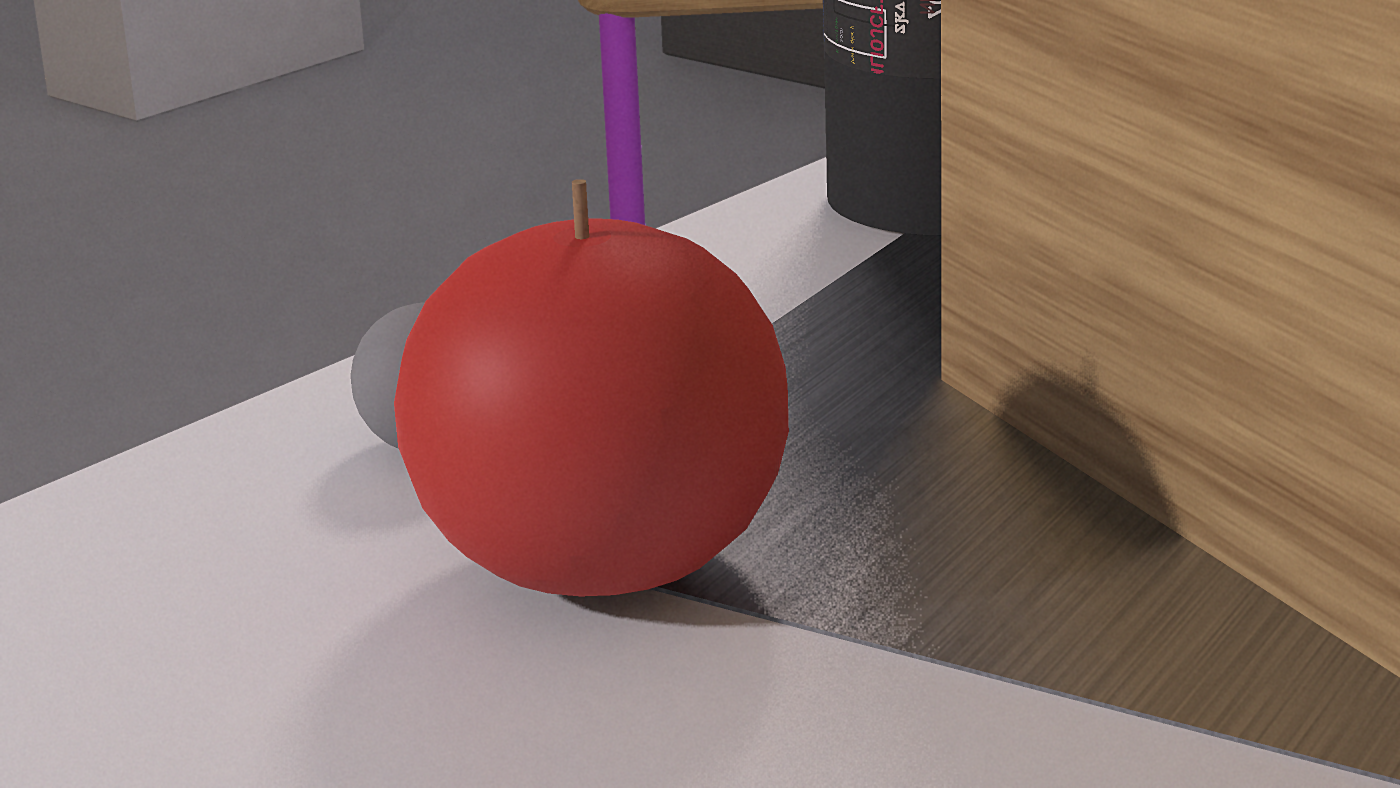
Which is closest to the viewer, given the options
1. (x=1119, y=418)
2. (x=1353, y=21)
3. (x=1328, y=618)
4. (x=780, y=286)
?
(x=1353, y=21)

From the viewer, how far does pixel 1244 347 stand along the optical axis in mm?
442

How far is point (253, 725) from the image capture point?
0.42 metres

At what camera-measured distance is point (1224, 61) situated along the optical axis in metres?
0.43

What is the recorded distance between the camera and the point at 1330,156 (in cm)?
41.0

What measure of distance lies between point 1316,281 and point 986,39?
4.05 inches

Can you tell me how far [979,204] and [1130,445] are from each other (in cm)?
6.3

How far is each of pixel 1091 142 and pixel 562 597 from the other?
12.9cm

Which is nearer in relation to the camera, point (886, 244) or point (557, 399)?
point (557, 399)

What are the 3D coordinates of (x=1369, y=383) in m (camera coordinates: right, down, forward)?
(0.109, -0.002, 0.413)

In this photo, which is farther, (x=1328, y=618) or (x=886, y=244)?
(x=886, y=244)

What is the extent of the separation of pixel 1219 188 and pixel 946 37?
90 millimetres

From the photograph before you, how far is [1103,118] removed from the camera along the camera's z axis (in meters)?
0.47

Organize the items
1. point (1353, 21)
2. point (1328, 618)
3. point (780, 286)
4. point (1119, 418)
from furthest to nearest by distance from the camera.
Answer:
point (780, 286) > point (1119, 418) > point (1328, 618) > point (1353, 21)

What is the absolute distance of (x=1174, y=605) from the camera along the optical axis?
0.45 meters

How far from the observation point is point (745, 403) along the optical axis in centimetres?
43.4

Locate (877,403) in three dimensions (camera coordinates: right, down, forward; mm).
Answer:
(37, 2, 532)

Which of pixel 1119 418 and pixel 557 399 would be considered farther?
pixel 1119 418

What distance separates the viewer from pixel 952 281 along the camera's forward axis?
52.9cm

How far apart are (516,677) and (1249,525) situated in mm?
133

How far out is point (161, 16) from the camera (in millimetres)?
3205

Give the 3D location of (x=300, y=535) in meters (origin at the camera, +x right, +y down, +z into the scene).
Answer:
(-0.077, 0.027, 0.489)

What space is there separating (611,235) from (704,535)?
0.06m
